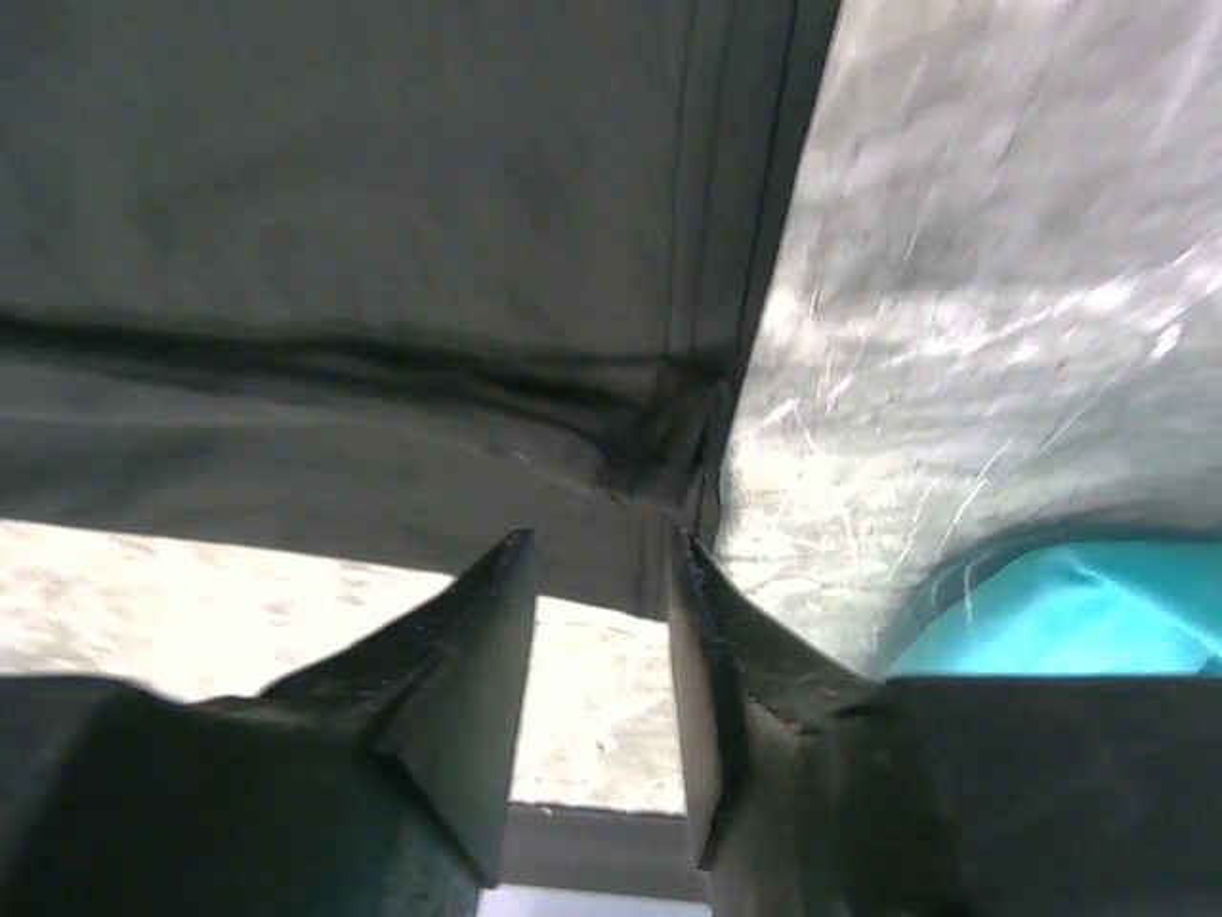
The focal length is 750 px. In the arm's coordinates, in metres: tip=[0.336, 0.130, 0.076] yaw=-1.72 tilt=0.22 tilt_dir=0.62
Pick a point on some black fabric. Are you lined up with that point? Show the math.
Black fabric: pixel (384, 281)
Going straight down, the gripper lands at: (643, 372)
Gap right in the picture ≈ -0.065 m
Gap up in the picture ≈ 0.023 m
Picture right, in the arm's axes = (cos(yaw), sin(yaw)) = (cos(-1.72), sin(-1.72)) = (-0.149, -0.989)
Picture up, in the arm's axes = (-sin(yaw), cos(yaw)) = (0.989, -0.149)
Move = gap right × picture right + gap up × picture up = -0.065 × (-0.149, -0.989) + 0.023 × (0.989, -0.149) = (0.032, 0.061) m
Target = tip + move = (0.336, 0.130) + (0.032, 0.061) = (0.368, 0.191) m
Distance to move = √(0.032² + 0.061²) = 0.069 m
Lined up (within 0.02 m)? 0.069 ≥ 0.02, so no
